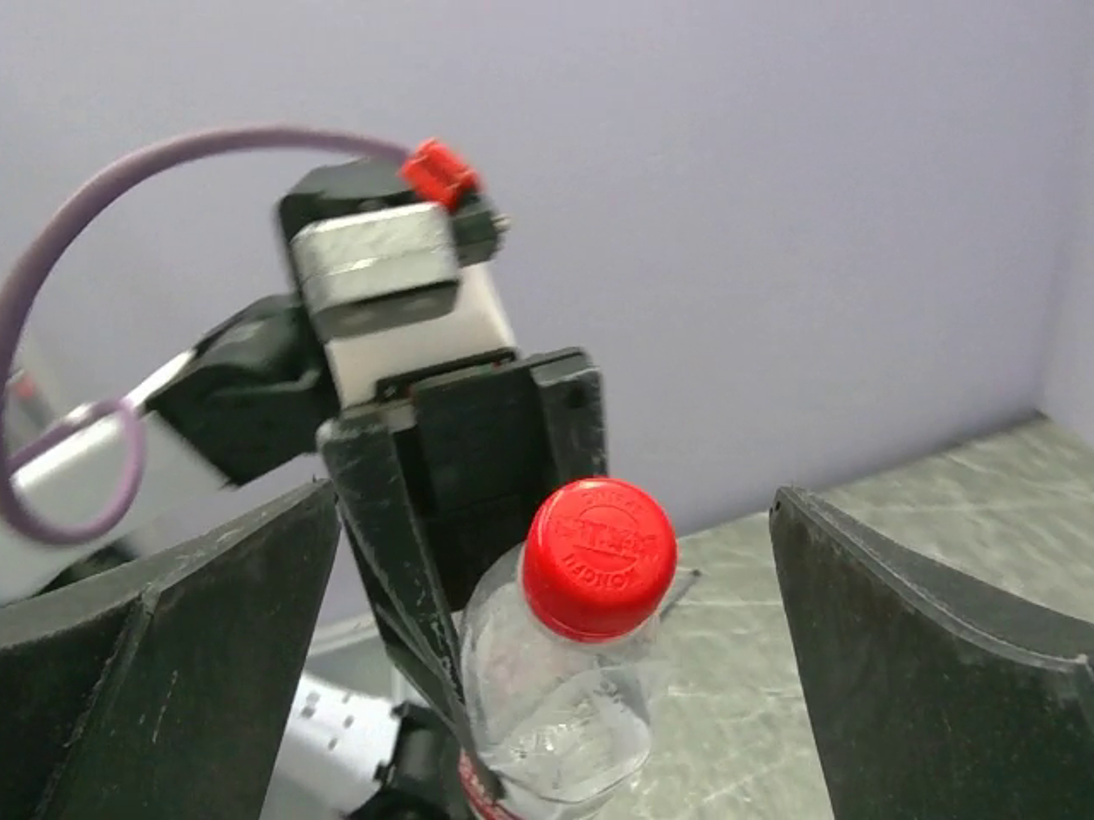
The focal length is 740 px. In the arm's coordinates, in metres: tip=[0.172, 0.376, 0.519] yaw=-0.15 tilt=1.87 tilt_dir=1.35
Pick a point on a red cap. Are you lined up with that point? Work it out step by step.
Red cap: at (599, 564)
Where the gripper would land if lowered vertically: (563, 540)
Error right in the image ~ 0.007 m
Error up in the image ~ -0.005 m
Image right, in the arm's axes = (cos(yaw), sin(yaw)) = (cos(-0.15), sin(-0.15)) = (0.989, -0.149)
Image up, in the arm's axes = (-sin(yaw), cos(yaw)) = (0.149, 0.989)
Move = error right * image right + error up * image up = 0.007 * (0.989, -0.149) + (-0.005) * (0.149, 0.989) = (0.006, -0.006) m
Goal = tip + move = (0.172, 0.376) + (0.006, -0.006) = (0.178, 0.370) m
Distance to move = sqrt(0.006**2 + (-0.006)**2) = 0.008 m
Lined up (within 0.02 m)? 0.008 < 0.02, so yes
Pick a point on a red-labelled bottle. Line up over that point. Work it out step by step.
Red-labelled bottle: at (558, 631)
Where the gripper would land if lowered vertically: (563, 540)
Error right in the image ~ -0.006 m
Error up in the image ~ -0.007 m
Image right, in the arm's axes = (cos(yaw), sin(yaw)) = (cos(-0.15), sin(-0.15)) = (0.989, -0.149)
Image up, in the arm's axes = (-sin(yaw), cos(yaw)) = (0.149, 0.989)
Move = error right * image right + error up * image up = -0.006 * (0.989, -0.149) + (-0.007) * (0.149, 0.989) = (-0.007, -0.006) m
Goal = tip + move = (0.172, 0.376) + (-0.007, -0.006) = (0.165, 0.370) m
Distance to move = sqrt((-0.007)**2 + (-0.006)**2) = 0.009 m
Lined up already (within 0.02 m)? 0.009 < 0.02, so yes
